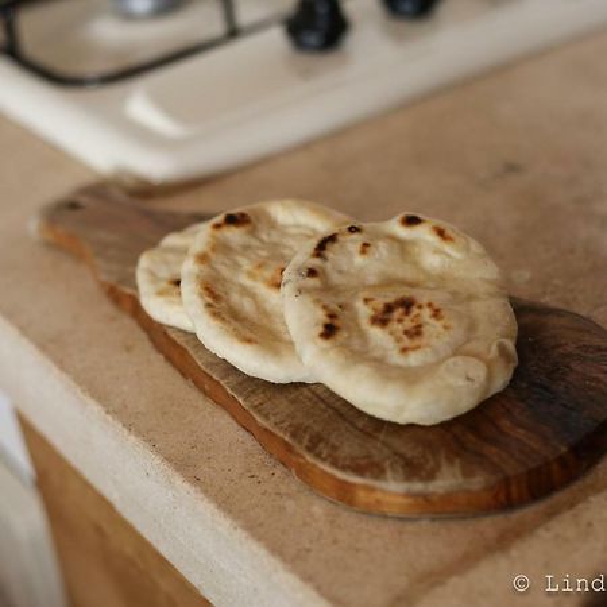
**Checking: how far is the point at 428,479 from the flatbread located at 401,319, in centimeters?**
roughly 10.6 centimeters

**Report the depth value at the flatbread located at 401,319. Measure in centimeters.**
roughly 92.2 centimeters

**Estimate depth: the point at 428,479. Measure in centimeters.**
roughly 85.9 centimeters

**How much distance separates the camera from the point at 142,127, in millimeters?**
roughly 1294 millimeters

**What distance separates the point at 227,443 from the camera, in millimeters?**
roughly 948 millimeters

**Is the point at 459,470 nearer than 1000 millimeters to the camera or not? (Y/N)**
Y

